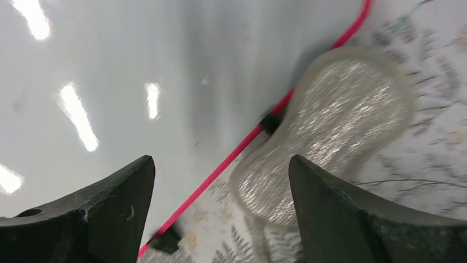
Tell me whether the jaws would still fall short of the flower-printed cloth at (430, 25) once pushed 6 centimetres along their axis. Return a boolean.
True

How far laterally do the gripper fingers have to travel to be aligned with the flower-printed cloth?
Right by 14.9 centimetres

